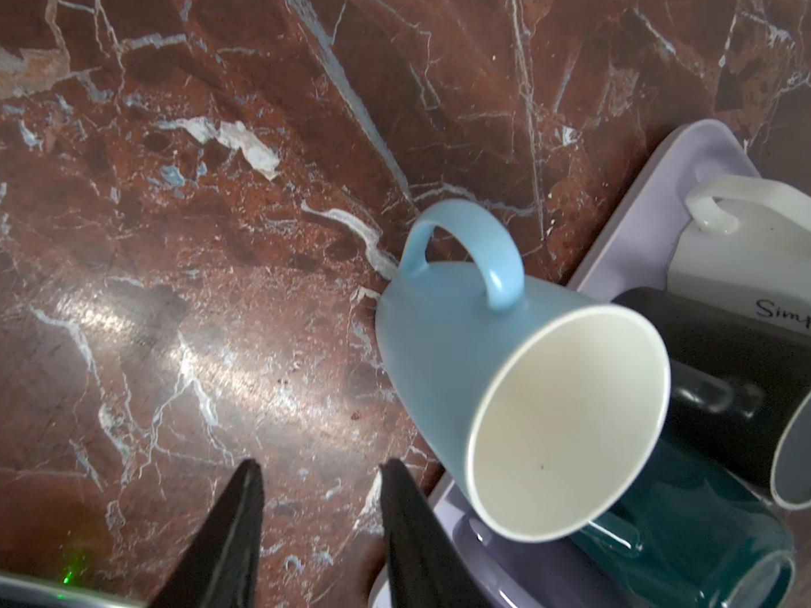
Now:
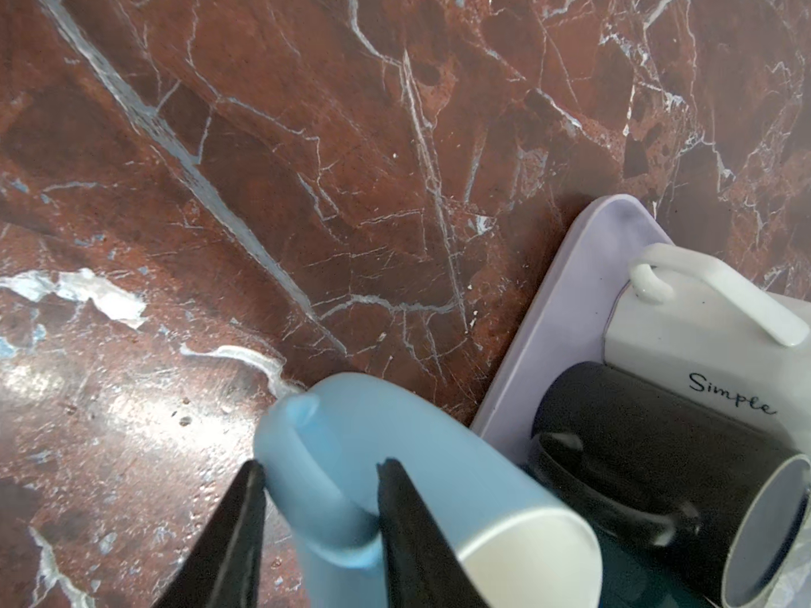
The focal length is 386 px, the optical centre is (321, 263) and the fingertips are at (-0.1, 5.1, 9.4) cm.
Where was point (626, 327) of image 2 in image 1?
[689, 260]
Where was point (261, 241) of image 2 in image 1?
[373, 120]
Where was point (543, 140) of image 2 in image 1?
[635, 61]
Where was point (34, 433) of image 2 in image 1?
[189, 253]
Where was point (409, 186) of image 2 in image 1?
[504, 89]
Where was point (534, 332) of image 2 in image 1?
[607, 247]
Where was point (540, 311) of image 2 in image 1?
[616, 227]
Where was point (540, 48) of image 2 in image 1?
out of view
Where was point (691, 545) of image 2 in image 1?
[745, 426]
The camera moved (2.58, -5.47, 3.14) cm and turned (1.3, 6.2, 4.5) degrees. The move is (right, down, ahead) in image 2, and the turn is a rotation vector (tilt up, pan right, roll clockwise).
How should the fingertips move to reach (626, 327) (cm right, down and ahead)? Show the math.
Same point in image 1: (689, 260)
Lens distortion: small
Without the rotation = (689, 260) rotated by (-1.3, -6.2, -4.5) degrees = (615, 244)
Shift in y = 244 - 327 = -83 px
Pixels from centre = 244 - 263 = -19 px
Depth = (focal length · move down - pixels from centre · move ahead) / shift = (386 · (-5.47) - (-19) · 3.14) / (-83) = (-2111.42 - (-59.66)) / (-83) = -2051.76 / (-83) = 24.7 cm
Right of the camera ≈ 19.6 cm
Down from the camera ≈ 3.9 cm
From the fingertips = (right, down, depth) - fingertips = (19.6, 3.9, 24.7) - (-0.1, 5.1, 9.4) = (19.7, -1.2, 15.3) cm
Between the fingers? no
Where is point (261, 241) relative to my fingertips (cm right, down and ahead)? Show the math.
Same point in image 1: (373, 120)
Lens distortion: small, but non-square pixels can throw off triangulation
Depth ≈ 16.5 cm
Right of the camera = (x - centre x) · depth / focal length = (261 - 321) · 16.5 / 386 = -2.6 cm
Down from the camera = (y - centre y) · depth / focal length = (241 - 263) · 16.5 / 386 = -0.9 cm
From the fingertips = (right, down, depth) - fingertips = (-2.6, -0.9, 16.5) - (-0.1, 5.1, 9.4) = (-2.5, -6.0, 7.1) cm
Between the fingers? no
